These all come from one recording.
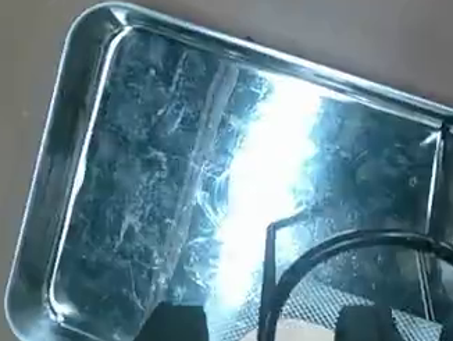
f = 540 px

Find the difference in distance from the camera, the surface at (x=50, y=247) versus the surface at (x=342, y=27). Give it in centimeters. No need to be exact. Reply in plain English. The additional distance from the camera to the surface at (x=50, y=247), beyond the surface at (x=342, y=27), is 7 cm.
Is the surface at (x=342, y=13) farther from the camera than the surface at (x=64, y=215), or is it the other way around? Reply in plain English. Checking the surface at (x=342, y=13) against the surface at (x=64, y=215), the farther from the camera turns out to be the surface at (x=64, y=215).
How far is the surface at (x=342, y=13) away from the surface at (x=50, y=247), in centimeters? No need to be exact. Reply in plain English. The actual distance between the surface at (x=342, y=13) and the surface at (x=50, y=247) is close to 21 cm.
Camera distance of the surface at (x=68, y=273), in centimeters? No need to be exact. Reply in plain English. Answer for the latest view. The surface at (x=68, y=273) sits 34 cm from the camera.
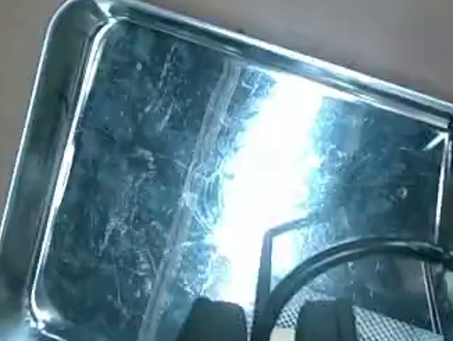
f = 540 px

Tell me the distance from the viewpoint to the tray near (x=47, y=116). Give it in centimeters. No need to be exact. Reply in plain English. Relative to the camera, the tray near (x=47, y=116) sits at a depth of 30 cm.
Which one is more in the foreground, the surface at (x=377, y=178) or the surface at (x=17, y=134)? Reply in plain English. Comparing the surface at (x=377, y=178) and the surface at (x=17, y=134), the smaller distance from the camera belongs to the surface at (x=377, y=178).
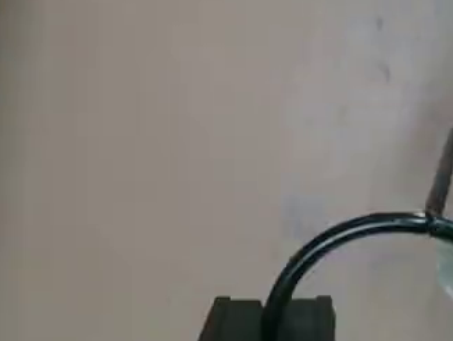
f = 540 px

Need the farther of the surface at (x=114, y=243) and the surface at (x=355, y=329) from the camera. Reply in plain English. Checking the surface at (x=114, y=243) against the surface at (x=355, y=329), the farther from the camera turns out to be the surface at (x=114, y=243).
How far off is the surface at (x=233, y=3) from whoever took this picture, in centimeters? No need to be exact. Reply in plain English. From where the picture was taken, the surface at (x=233, y=3) is about 39 cm away.
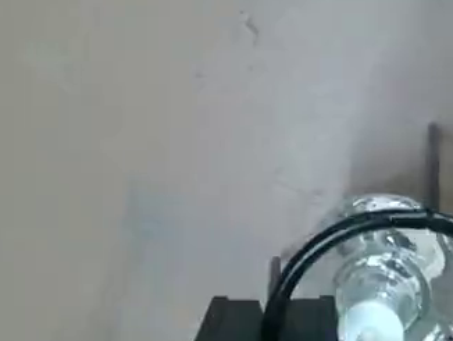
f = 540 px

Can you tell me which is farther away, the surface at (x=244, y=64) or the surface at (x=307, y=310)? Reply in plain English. Out of the surface at (x=244, y=64) and the surface at (x=307, y=310), the one further from the camera is the surface at (x=244, y=64).
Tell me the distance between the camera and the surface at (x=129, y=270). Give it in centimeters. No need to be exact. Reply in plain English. Looking through the camera, the surface at (x=129, y=270) is about 32 cm away.
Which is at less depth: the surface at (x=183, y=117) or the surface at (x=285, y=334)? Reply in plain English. Comparing the surface at (x=183, y=117) with the surface at (x=285, y=334), the nearer to the camera is the surface at (x=285, y=334).
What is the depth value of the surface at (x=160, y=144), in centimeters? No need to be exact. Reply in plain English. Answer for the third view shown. From the lens, the surface at (x=160, y=144) is about 43 cm away.
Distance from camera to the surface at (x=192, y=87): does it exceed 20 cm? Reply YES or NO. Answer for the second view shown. YES
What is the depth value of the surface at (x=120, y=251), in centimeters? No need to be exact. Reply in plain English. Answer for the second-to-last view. Seen from the camera, the surface at (x=120, y=251) lies at a depth of 46 cm.
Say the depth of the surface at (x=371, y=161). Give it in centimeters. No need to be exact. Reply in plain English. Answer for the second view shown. The depth of the surface at (x=371, y=161) is 26 cm.
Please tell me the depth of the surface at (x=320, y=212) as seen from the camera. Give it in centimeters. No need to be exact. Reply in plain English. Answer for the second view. The depth of the surface at (x=320, y=212) is 27 cm.
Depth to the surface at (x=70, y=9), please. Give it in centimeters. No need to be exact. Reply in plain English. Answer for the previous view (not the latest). Relative to the camera, the surface at (x=70, y=9) sits at a depth of 44 cm.
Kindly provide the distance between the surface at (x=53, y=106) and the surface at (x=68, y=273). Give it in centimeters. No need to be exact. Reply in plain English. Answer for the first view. The surface at (x=53, y=106) and the surface at (x=68, y=273) sit about 10 cm from each other.
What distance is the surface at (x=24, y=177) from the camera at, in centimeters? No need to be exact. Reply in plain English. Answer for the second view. The camera is separated from the surface at (x=24, y=177) by 30 cm.
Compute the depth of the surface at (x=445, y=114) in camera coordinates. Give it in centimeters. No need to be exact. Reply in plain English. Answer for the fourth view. From where the picture was taken, the surface at (x=445, y=114) is about 25 cm away.
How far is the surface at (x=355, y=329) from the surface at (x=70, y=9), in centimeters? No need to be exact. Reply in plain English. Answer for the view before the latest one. The estimated distance from the surface at (x=70, y=9) to the surface at (x=355, y=329) is 33 cm.
